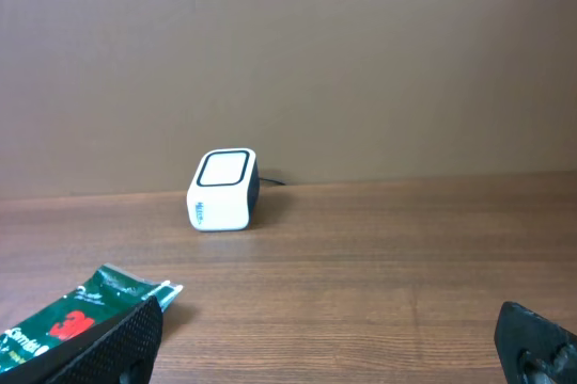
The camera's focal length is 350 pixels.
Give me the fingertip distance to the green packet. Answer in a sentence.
The gap from the gripper tips to the green packet is around 37 cm.
